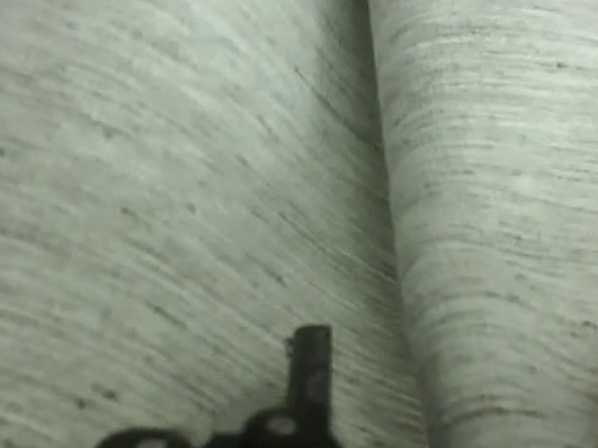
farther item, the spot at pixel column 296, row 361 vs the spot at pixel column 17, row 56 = the spot at pixel column 17, row 56
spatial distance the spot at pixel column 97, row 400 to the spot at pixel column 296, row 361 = 0.036 meters
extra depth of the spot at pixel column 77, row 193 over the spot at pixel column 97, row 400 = 0.023 meters
